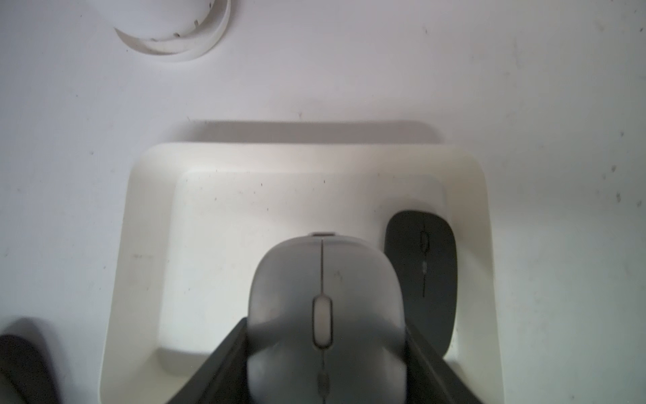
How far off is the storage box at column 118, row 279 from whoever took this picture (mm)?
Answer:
170 millimetres.
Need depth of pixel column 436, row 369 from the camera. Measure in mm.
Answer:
66 millimetres.
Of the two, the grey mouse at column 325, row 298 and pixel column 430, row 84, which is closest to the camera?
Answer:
The grey mouse at column 325, row 298.
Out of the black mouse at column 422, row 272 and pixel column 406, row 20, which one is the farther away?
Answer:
Pixel column 406, row 20.
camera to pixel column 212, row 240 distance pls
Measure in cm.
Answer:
20.3 centimetres.
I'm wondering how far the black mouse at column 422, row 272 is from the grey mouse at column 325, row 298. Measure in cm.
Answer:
13.1 centimetres.
